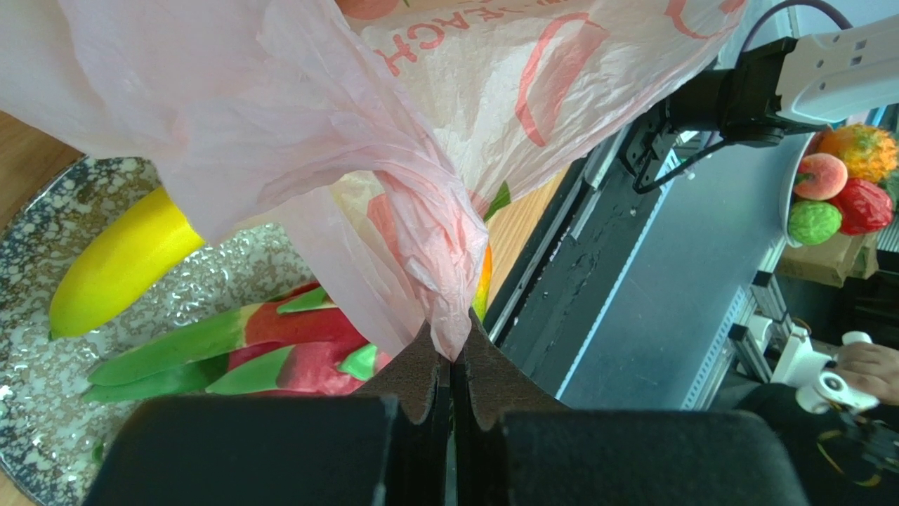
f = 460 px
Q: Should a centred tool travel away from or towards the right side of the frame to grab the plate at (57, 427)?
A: Away from
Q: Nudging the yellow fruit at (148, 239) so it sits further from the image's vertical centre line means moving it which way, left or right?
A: Left
